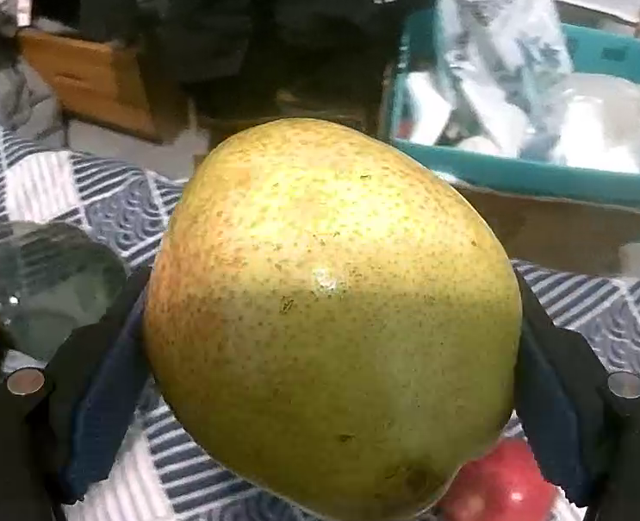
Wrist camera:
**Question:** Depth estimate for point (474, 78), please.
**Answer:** about 21.7 in

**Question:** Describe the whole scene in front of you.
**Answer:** A yellow-green fruit that looks like a pear, speckled with brown, is held between my two dark gripper fingers. Below it is a blue and white patterned cloth with a shiny red object and a clear, greenish rounded object on it. Behind are a teal bin with plastic bags and white items in it, and a brown wooden piece of furniture.

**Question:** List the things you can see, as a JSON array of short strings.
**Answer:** ["yellow-green pear", "two dark gripper fingers", "blue and white patterned cloth", "shiny red object", "clear greenish rounded object", "teal bin", "clear plastic bag", "brown wooden furniture"]

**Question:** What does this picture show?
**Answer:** It shows a speckled yellow-green pear held between two gripper fingers above a blue and white patterned cloth.

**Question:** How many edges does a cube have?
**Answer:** A cube has 12 edges.

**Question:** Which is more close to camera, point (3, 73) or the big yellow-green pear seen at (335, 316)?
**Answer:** the big yellow-green pear seen at (335, 316)

